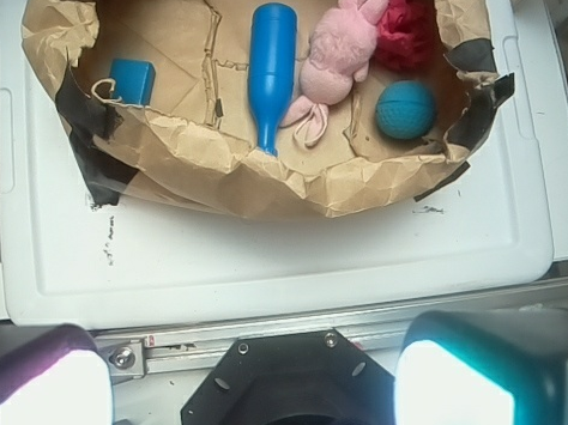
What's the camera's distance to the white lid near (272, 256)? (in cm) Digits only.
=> 29.4
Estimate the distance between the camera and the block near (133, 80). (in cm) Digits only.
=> 27.8
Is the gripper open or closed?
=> The gripper is open.
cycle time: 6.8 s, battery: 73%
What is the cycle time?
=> The cycle time is 6.8 seconds.
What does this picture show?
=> A robot's gripper camera looks down at an open brown paper container on a white plastic surface, holding several blue, pink and red objects.
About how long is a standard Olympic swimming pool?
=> An Olympic swimming pool is 50 metres long.
